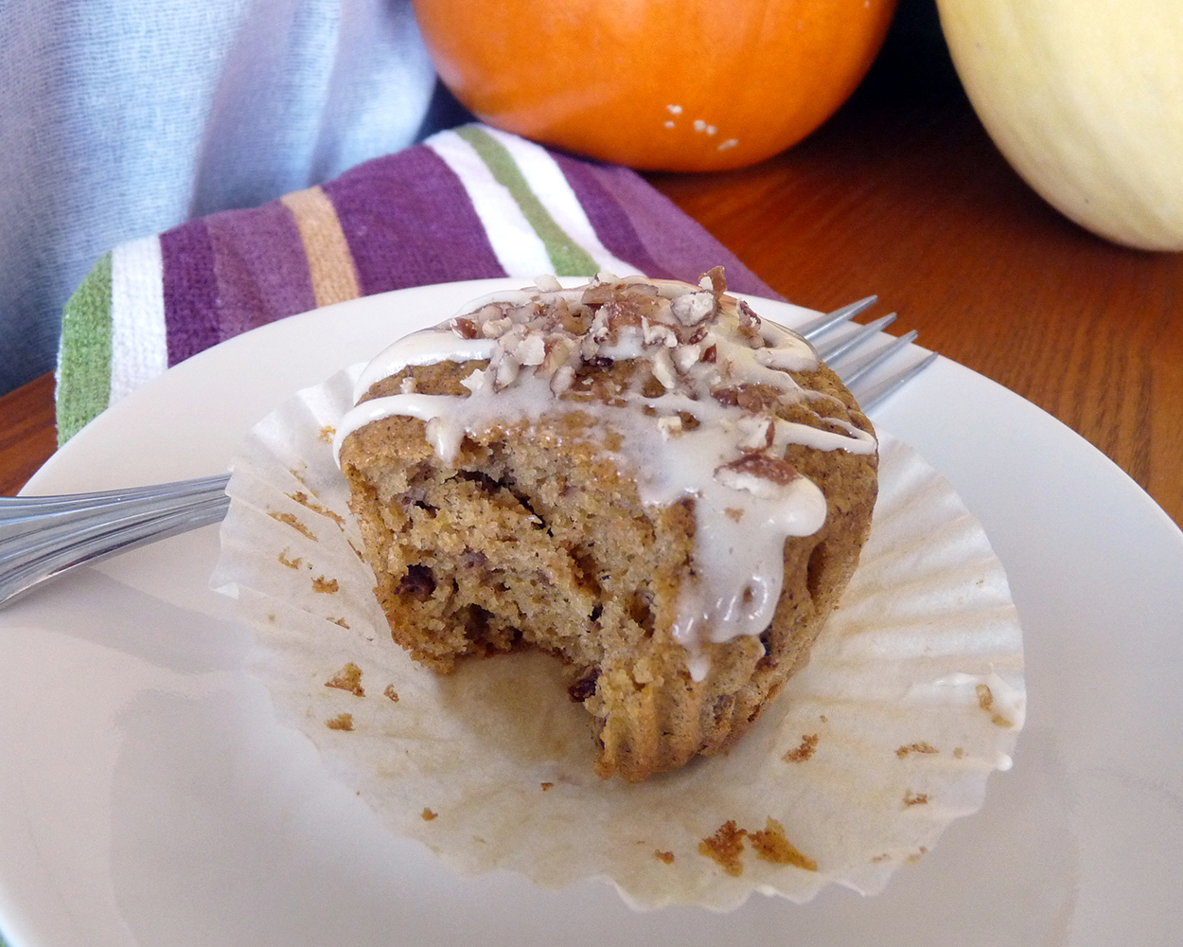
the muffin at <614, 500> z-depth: 18 cm
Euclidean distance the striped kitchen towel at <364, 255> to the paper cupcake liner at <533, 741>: 12 cm
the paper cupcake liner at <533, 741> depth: 20 cm
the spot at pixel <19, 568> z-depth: 19 cm
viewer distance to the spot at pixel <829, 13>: 29 cm
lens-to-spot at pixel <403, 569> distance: 20 cm
